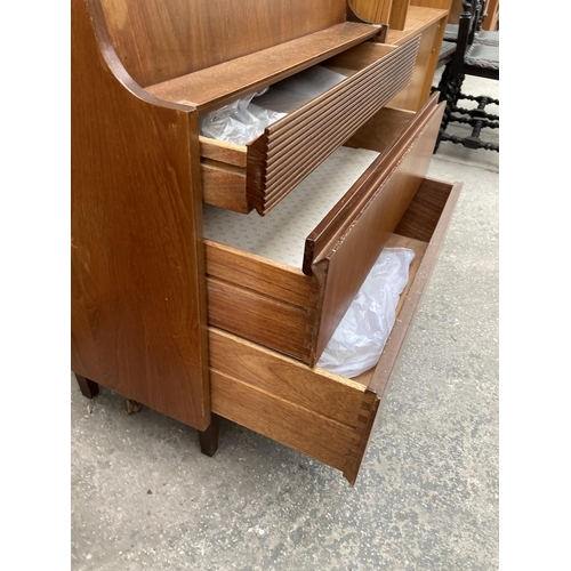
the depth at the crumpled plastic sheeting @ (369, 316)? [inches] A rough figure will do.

Roughly 74 inches.

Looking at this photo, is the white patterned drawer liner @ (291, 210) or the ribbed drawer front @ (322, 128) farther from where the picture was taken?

I'd go with the white patterned drawer liner.

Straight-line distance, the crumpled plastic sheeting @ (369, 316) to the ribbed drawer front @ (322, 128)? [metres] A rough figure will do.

Looks like 0.59 metres.

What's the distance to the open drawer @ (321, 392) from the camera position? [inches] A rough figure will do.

Maybe 61 inches.

